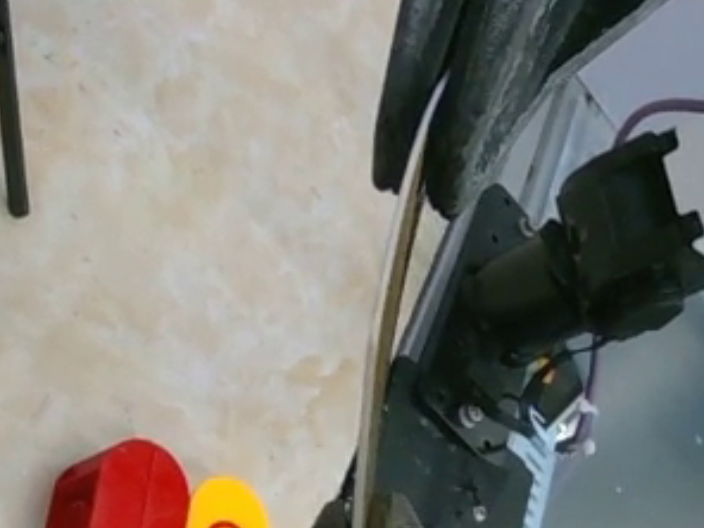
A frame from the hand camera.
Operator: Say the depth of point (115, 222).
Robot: 0.444 meters
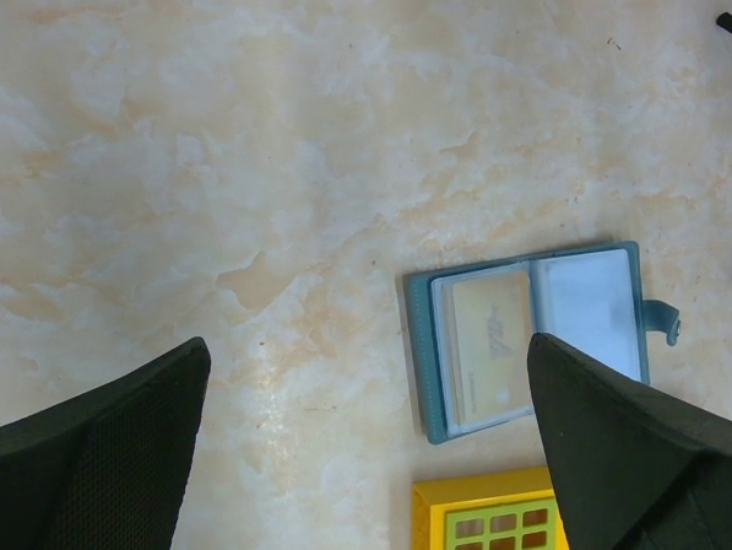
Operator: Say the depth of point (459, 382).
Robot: 0.319 meters
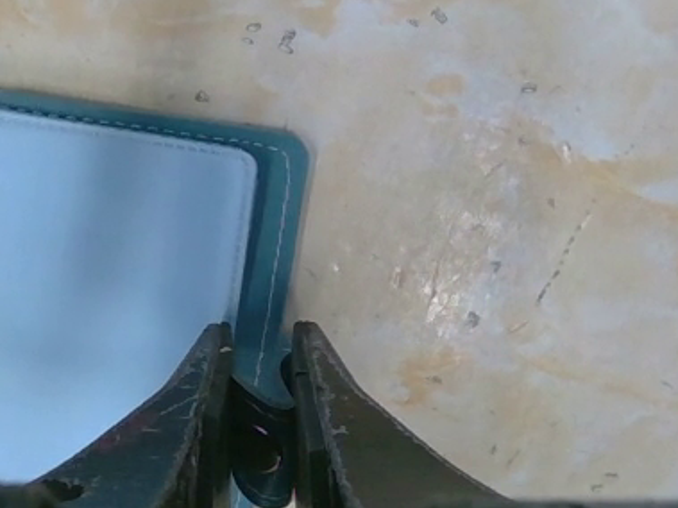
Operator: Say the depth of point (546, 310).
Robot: 0.163 meters
